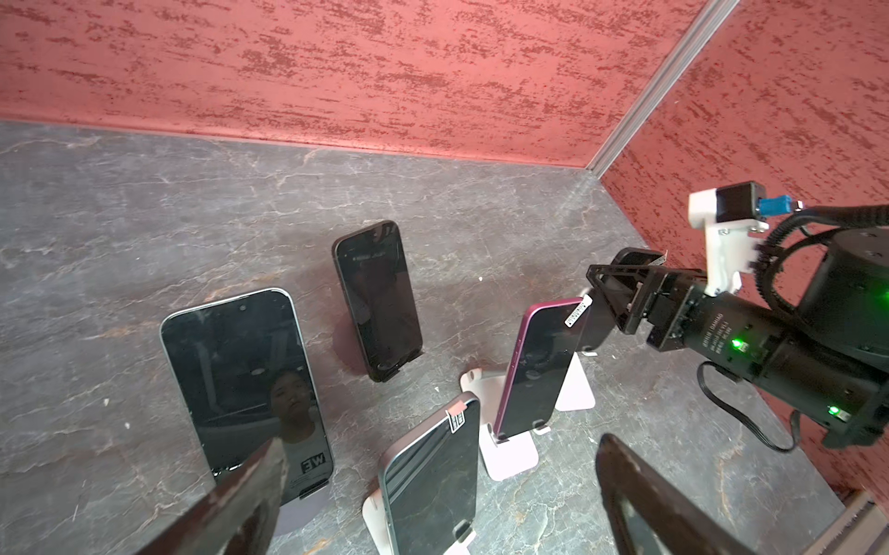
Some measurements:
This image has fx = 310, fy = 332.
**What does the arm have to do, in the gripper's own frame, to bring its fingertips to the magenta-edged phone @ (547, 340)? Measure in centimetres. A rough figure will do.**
right: 10 centimetres, down: 8 centimetres, forward: 16 centimetres

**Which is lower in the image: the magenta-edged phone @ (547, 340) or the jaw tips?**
the jaw tips

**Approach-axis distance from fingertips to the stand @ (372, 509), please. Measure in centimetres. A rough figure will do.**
approximately 10 centimetres

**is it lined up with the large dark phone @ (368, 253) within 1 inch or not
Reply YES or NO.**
NO

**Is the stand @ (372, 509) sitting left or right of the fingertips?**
left

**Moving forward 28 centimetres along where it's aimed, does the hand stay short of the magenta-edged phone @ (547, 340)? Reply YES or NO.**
NO

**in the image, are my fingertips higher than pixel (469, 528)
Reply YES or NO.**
YES

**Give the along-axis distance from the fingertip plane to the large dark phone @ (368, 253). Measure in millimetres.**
approximately 206 millimetres

